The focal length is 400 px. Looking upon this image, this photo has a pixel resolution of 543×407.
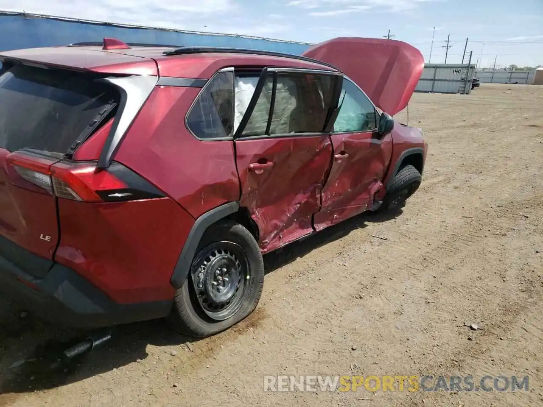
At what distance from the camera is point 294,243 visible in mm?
4527

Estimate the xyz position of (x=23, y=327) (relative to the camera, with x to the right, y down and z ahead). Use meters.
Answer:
(-1.80, 0.90, 2.93)

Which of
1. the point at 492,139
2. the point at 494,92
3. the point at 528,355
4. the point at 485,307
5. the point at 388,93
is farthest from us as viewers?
the point at 494,92

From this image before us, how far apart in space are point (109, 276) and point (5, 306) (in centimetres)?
151

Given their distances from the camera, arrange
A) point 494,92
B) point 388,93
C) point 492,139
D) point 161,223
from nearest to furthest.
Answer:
1. point 161,223
2. point 388,93
3. point 492,139
4. point 494,92

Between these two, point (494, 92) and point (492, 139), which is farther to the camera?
point (494, 92)

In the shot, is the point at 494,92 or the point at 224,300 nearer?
the point at 224,300

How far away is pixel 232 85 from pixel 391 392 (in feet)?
7.64

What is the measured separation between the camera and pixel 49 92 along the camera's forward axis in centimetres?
243

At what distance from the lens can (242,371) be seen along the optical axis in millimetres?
2691

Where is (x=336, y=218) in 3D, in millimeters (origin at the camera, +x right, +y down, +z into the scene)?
(694, 157, 4344)

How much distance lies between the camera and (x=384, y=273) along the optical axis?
4031 mm

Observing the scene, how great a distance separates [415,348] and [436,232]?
2362 millimetres

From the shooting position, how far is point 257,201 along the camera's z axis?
3217 mm

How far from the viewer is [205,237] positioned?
2.79m

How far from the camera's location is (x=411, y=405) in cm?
248

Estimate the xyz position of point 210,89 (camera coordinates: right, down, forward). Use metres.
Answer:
(-0.41, -0.77, 2.74)

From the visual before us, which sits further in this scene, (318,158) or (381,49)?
(381,49)

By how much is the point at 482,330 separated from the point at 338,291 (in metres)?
1.18

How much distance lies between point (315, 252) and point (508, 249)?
220 centimetres

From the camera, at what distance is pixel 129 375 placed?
8.49 feet

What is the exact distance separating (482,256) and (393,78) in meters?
2.65

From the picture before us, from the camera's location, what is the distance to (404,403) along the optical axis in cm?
250
